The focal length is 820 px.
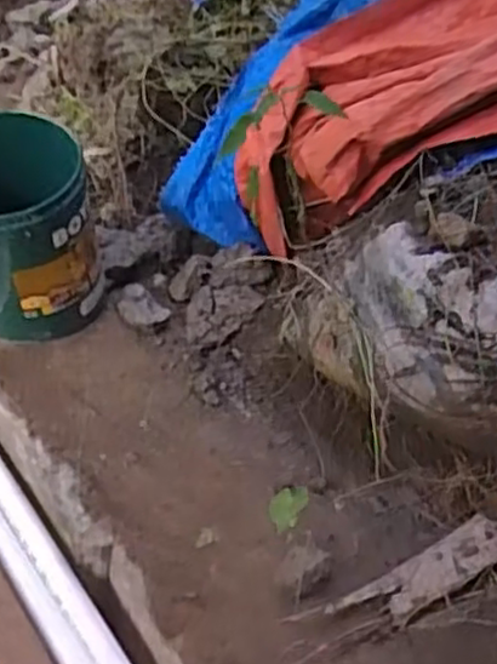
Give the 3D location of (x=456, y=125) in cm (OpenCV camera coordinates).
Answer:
(22.1, -22.0, 85.2)

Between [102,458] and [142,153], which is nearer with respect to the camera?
[102,458]

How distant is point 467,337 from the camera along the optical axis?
732 millimetres

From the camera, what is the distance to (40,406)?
35.59 inches

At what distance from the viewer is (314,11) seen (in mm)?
1010

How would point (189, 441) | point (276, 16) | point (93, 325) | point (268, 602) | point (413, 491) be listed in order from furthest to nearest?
1. point (276, 16)
2. point (93, 325)
3. point (189, 441)
4. point (413, 491)
5. point (268, 602)

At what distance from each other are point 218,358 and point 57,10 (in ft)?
2.828

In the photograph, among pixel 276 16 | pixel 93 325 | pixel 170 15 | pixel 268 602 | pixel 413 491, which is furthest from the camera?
pixel 170 15

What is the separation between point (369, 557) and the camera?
2.506 ft

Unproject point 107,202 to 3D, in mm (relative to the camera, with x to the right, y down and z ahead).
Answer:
(-197, -182, 1173)

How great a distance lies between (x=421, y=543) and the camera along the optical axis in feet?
2.557

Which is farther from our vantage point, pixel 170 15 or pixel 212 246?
pixel 170 15

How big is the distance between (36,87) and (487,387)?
3.108 feet

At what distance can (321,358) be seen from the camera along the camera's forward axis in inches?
33.17

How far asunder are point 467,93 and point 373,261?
0.672 feet

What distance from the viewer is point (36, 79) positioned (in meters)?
1.359

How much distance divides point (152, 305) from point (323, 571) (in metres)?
0.412

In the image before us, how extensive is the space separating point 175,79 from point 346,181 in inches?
12.27

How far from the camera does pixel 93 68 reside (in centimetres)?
124.8

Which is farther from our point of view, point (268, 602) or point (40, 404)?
point (40, 404)

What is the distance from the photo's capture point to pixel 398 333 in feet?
2.495

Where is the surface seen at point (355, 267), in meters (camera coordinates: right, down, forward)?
(0.110, -0.066, 0.833)

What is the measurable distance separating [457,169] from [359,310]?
0.208 m
